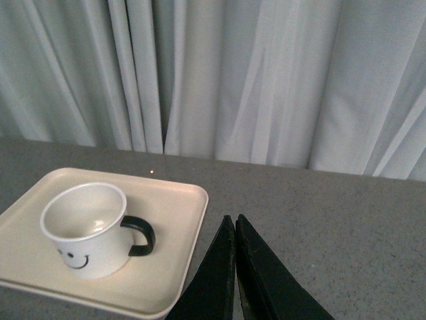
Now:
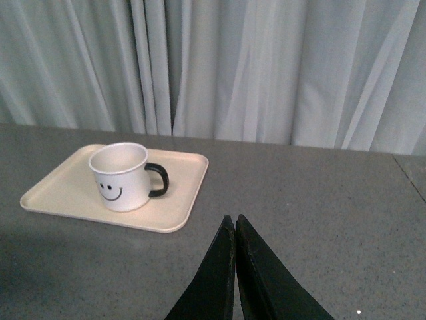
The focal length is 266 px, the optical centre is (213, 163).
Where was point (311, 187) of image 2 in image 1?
[341, 235]
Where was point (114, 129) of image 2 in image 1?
[93, 144]
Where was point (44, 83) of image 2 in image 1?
[3, 89]
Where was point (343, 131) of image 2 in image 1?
[377, 156]
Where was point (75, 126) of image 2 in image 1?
[47, 138]
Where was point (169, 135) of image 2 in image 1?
[160, 152]
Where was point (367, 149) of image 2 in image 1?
[405, 177]
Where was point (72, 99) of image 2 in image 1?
[42, 107]
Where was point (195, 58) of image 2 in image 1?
[191, 61]
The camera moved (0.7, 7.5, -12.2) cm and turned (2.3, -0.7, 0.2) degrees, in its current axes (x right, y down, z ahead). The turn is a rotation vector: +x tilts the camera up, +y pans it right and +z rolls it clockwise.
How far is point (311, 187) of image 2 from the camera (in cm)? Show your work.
In image 1: (341, 235)
Lens distortion: small
Corrected for the turn = (341, 235) rotated by (-2.3, 0.7, -0.2) degrees = (347, 247)
Shift in y = 247 - 187 = 60 px
Pixels from centre = 247 - 163 = 84 px
Depth = (focal length · move down - pixels from centre · move ahead) / shift = (266 · 7.5 - 84 · (-12.2)) / 60 = (1995 - (-1024.8)) / 60 = 3019.8 / 60 = 50.3 cm
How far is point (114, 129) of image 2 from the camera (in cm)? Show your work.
In image 1: (93, 144)
Lens distortion: small
Corrected for the turn = (93, 144) rotated by (-2.3, 0.7, -0.2) degrees = (97, 155)
Shift in y = 155 - 129 = 26 px
Pixels from centre = 155 - 163 = -8 px
Depth = (focal length · move down - pixels from centre · move ahead) / shift = (266 · 7.5 - (-8) · (-12.2)) / 26 = (1995 - 97.6) / 26 = 1897.4 / 26 = 73.0 cm
